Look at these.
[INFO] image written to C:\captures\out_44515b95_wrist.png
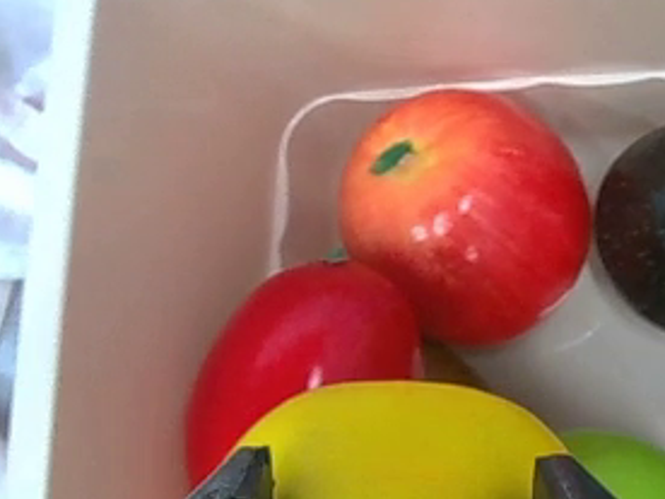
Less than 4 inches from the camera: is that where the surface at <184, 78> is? No
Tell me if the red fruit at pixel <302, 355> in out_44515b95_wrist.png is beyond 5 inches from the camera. Yes
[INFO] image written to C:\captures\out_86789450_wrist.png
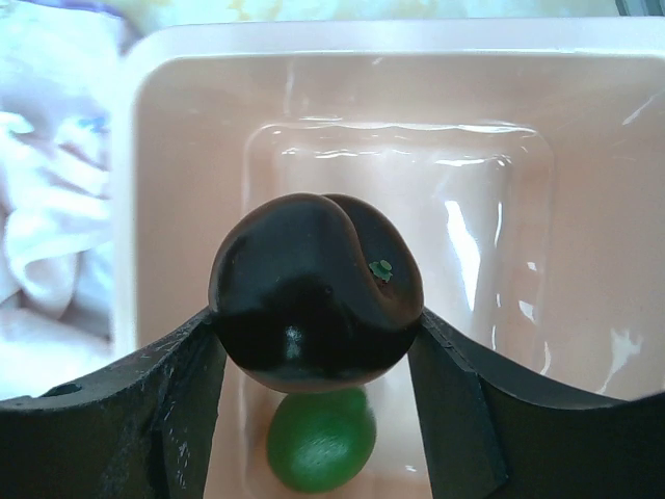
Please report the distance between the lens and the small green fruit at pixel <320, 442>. 9.8 inches
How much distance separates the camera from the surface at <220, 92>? 7.3 inches
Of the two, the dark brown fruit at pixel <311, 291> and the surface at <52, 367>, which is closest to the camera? The dark brown fruit at pixel <311, 291>
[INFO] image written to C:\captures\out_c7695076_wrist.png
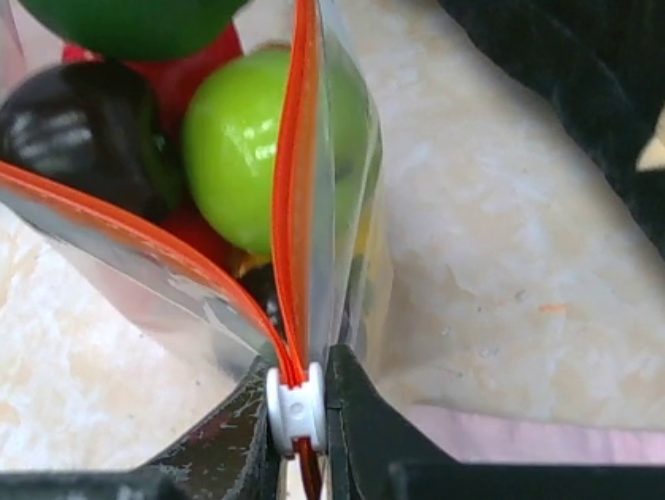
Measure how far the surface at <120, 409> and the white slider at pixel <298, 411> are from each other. 10.7 inches
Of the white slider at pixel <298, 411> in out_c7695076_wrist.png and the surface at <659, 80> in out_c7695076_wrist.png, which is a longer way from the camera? The surface at <659, 80> in out_c7695076_wrist.png
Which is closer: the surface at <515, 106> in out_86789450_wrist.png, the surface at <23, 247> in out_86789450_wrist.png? The surface at <515, 106> in out_86789450_wrist.png
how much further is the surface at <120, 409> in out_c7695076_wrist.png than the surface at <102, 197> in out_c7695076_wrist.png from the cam 6.0 inches
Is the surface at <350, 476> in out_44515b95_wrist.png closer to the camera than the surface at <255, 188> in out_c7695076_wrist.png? Yes
